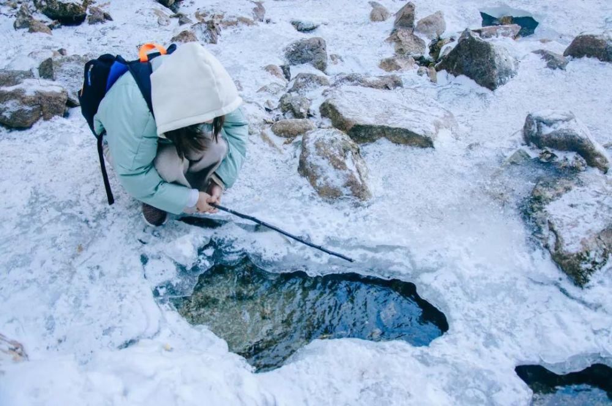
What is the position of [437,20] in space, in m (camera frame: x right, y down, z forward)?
(2.07, -2.87, 6.49)

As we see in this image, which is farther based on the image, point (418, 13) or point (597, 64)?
point (418, 13)

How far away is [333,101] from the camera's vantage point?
4.03 metres

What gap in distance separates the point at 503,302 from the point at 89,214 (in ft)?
9.61

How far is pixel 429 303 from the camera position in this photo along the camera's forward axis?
277 cm

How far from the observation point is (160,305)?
2.56 metres

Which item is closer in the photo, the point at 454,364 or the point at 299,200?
the point at 454,364

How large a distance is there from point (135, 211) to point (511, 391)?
8.80ft

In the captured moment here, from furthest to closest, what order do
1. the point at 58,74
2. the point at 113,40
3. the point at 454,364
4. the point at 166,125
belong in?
1. the point at 113,40
2. the point at 58,74
3. the point at 454,364
4. the point at 166,125

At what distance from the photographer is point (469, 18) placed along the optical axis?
7.07 metres

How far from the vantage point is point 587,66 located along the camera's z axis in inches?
195

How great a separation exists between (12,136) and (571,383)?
14.9ft

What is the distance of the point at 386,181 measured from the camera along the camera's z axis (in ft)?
11.5

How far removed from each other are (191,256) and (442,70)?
12.6 ft

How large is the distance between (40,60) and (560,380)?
18.2 feet

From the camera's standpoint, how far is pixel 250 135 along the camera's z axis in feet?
12.5

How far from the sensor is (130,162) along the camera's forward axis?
2.30 meters

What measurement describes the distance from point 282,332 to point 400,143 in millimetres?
2105

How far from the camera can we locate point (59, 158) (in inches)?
134

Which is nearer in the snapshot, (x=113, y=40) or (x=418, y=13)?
(x=113, y=40)

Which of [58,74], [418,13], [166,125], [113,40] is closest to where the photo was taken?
[166,125]

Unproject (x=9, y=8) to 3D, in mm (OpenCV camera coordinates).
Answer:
(-4136, -2719, 5758)

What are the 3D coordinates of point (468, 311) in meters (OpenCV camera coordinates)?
(1.04, 0.70, 2.65)
